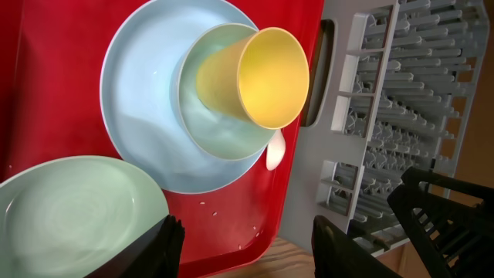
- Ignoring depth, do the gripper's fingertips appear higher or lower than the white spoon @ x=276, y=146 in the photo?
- lower
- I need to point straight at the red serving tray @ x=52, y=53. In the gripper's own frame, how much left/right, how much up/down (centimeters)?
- 13.8 cm to the left, 5.0 cm up
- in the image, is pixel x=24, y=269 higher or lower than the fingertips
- lower
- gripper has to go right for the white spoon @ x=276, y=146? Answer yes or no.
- yes
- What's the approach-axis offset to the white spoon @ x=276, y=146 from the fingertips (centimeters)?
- 21.5 cm
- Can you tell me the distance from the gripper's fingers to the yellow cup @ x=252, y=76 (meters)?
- 0.182 m
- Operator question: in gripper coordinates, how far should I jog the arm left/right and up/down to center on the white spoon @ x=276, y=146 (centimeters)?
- 3.8 cm to the right, 7.7 cm down
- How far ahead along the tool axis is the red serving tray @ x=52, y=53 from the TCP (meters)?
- 0.113 m
